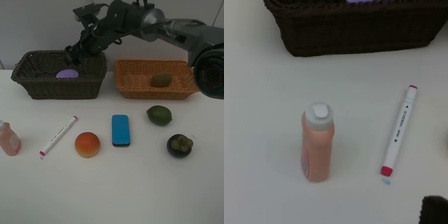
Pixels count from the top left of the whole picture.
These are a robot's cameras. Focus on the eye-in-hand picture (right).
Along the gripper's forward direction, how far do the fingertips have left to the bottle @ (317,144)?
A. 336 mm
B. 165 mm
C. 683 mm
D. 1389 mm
B
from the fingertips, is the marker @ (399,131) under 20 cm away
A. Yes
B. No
B
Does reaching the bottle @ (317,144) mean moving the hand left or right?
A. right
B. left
A
